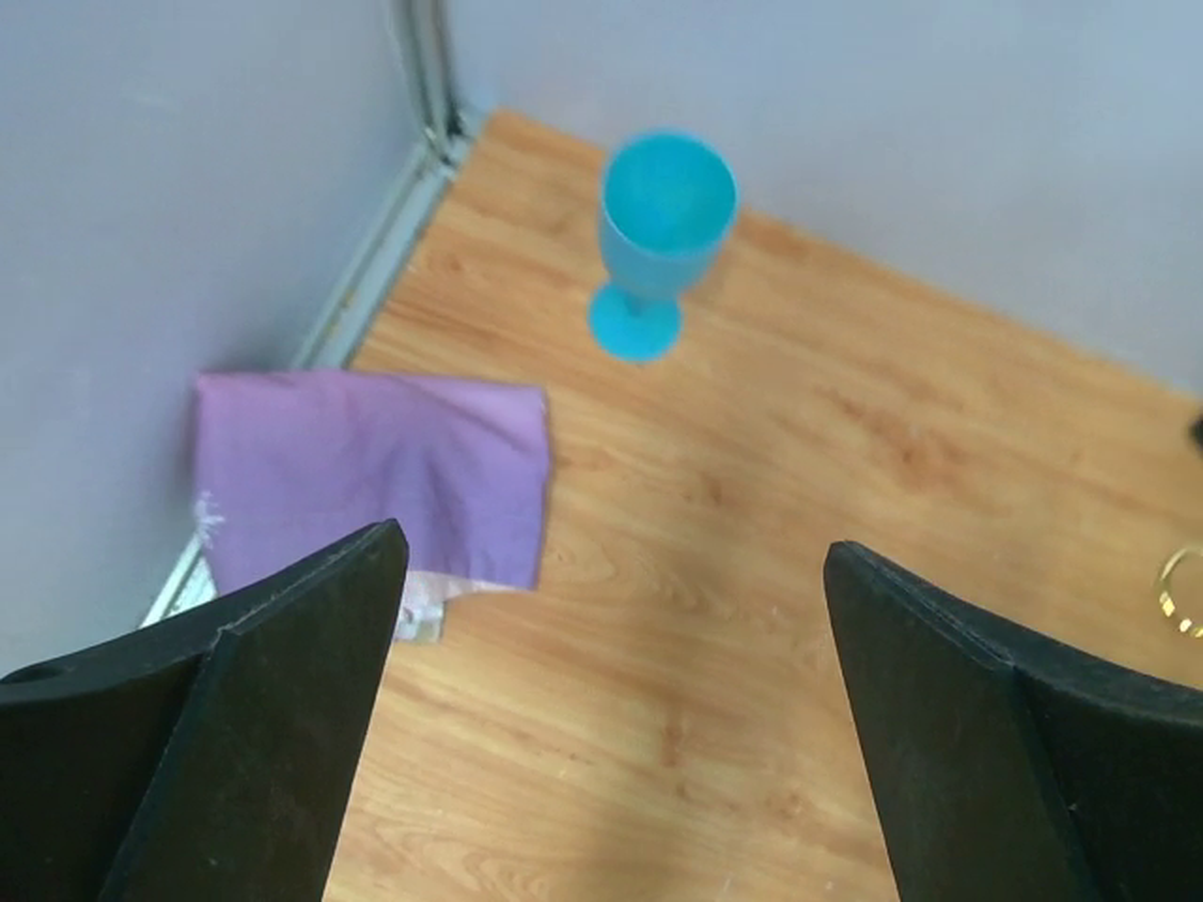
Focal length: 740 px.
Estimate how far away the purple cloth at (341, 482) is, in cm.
48.0
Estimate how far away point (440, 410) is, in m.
0.50
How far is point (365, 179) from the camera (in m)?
0.58
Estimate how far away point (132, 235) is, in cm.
37.8
